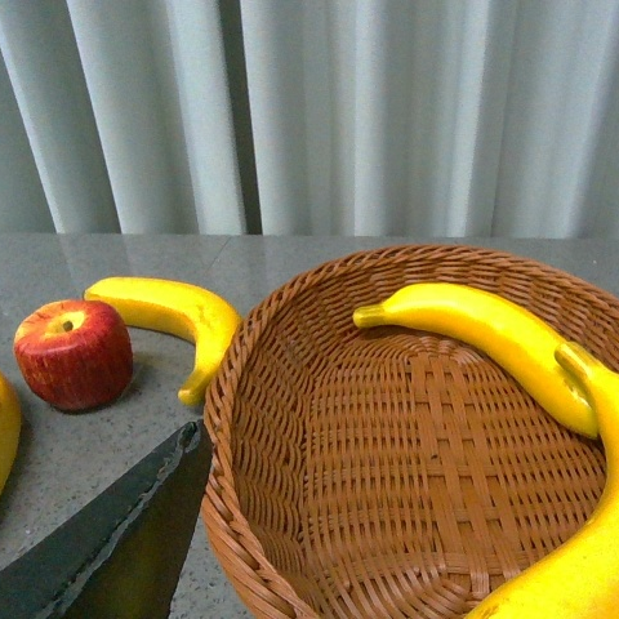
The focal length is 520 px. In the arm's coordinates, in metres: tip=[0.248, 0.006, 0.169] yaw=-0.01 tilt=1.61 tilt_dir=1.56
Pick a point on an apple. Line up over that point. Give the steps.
Apple: pixel (74, 355)
Where the gripper would land: below the picture
Offset right in the picture: about -0.190 m
Offset up in the picture: about 0.190 m
Picture right, in the arm's axes = (cos(yaw), sin(yaw)) = (cos(-0.01), sin(-0.01)) = (1.000, -0.010)
Picture up, in the arm's axes = (-sin(yaw), cos(yaw)) = (0.010, 1.000)
Move = offset right * picture right + offset up * picture up = -0.190 * (1.000, -0.010) + 0.190 * (0.010, 1.000) = (-0.188, 0.192) m
Target = tip + move = (0.248, 0.006) + (-0.188, 0.192) = (0.060, 0.198) m
Distance to move = sqrt((-0.188)^2 + 0.192^2) = 0.269 m
Lined up already (within 0.02 m)? 0.269 >= 0.02, so no
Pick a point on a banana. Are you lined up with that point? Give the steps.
Banana: pixel (173, 316)
Where the gripper would land: below the picture
Offset right in the picture: about -0.158 m
Offset up in the picture: about 0.273 m
Picture right, in the arm's axes = (cos(yaw), sin(yaw)) = (cos(-0.01), sin(-0.01)) = (1.000, -0.010)
Picture up, in the arm's axes = (-sin(yaw), cos(yaw)) = (0.010, 1.000)
Move = offset right * picture right + offset up * picture up = -0.158 * (1.000, -0.010) + 0.273 * (0.010, 1.000) = (-0.155, 0.275) m
Target = tip + move = (0.248, 0.006) + (-0.155, 0.275) = (0.093, 0.281) m
Distance to move = sqrt((-0.155)^2 + 0.275^2) = 0.316 m
Lined up (within 0.02 m)? 0.316 >= 0.02, so no
